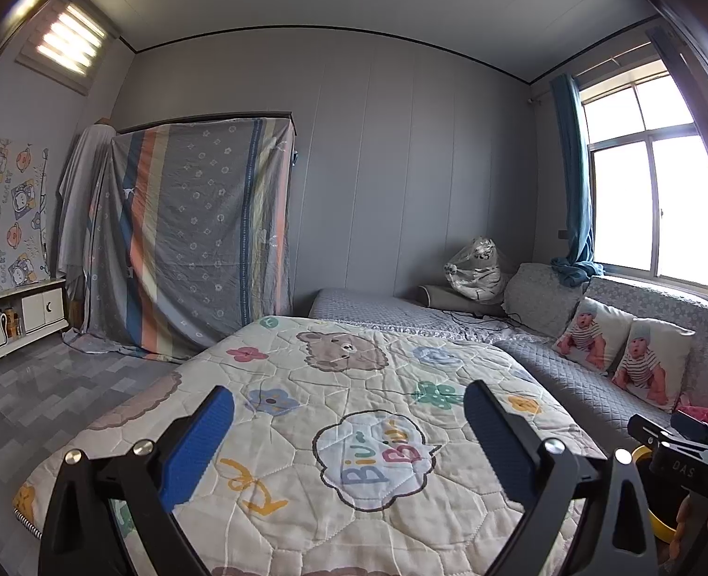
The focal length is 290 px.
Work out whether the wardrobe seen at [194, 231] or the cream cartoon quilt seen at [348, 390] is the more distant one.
The wardrobe
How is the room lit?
Bright daylight comes through the window on the right, which looks washed out, while the rest of the room is dimmer.
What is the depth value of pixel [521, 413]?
Approximately 0.39 m
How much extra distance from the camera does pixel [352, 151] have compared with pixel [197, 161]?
Approximately 0.60 m
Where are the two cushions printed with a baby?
On the grey sofa by the window
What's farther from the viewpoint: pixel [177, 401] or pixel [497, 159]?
Pixel [497, 159]
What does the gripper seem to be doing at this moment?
It is held open and empty in front of the bed, perhaps about to work on the bedding.
